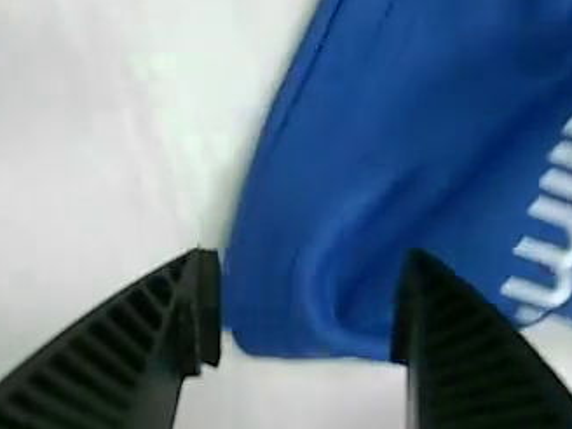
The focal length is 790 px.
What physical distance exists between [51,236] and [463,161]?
114 millimetres

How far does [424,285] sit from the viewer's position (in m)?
0.122

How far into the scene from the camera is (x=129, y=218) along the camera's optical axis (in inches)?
8.51

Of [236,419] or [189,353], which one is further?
[236,419]

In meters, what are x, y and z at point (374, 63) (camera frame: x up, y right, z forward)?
(0.038, 0.022, 0.195)

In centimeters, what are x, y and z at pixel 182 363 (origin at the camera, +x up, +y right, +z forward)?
(-2.3, -1.6, 12.3)

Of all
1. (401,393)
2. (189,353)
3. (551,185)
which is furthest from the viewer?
(401,393)

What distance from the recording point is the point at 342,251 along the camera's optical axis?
20.6 cm

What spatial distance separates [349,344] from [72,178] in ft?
0.283

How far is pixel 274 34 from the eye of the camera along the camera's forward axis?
0.636 ft

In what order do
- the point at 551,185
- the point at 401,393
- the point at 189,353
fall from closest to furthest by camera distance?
the point at 189,353
the point at 551,185
the point at 401,393

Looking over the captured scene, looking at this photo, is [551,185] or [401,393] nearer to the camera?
[551,185]

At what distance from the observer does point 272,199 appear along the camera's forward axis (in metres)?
0.206

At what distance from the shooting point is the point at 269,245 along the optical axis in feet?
0.684

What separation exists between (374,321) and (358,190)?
3.4 cm

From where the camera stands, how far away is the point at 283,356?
22.4 cm

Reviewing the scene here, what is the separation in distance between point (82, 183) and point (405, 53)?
93 millimetres

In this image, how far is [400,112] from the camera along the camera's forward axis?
19.7cm

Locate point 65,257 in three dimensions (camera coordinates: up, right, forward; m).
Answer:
(-0.012, -0.062, 0.222)

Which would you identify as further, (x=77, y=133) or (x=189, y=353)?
(x=77, y=133)

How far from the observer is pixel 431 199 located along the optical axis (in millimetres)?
198

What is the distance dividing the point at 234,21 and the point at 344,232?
0.198 ft

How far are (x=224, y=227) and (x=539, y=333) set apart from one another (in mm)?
93
